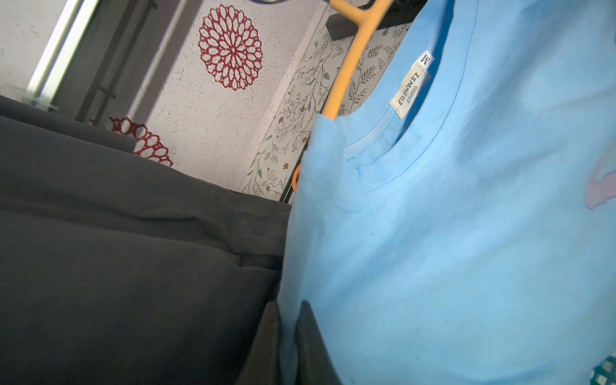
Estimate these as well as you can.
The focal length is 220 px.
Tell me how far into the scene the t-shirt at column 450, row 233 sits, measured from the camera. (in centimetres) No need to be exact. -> 10 centimetres
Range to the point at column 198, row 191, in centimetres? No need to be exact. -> 34 centimetres
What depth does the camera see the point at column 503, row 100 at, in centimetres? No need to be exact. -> 12 centimetres
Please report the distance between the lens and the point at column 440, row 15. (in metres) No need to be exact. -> 0.13 metres
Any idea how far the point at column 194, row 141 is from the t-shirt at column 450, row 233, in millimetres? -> 552 millimetres
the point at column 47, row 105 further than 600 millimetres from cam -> no
